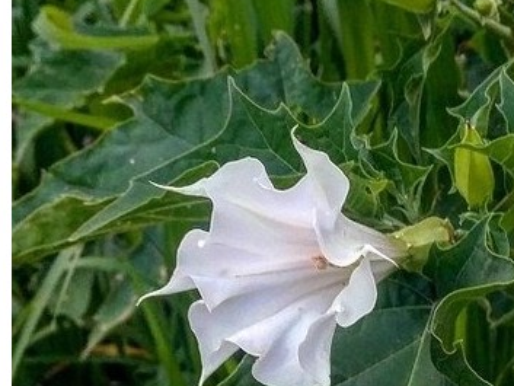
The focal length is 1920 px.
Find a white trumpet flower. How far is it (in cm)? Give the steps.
Position in the image: (280, 270)
Edges: (262, 380), (297, 142)
Apparent span = √((297 - 262)² + (380 - 142)²) = 241 px
Real span ≈ 6.8 cm
Depth = focal length × real span / apparent span = 1920 × 6.8 / 241 = 54.2 cm
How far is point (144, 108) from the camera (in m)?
0.688
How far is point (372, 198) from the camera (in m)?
0.574
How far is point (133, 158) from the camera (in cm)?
68.4
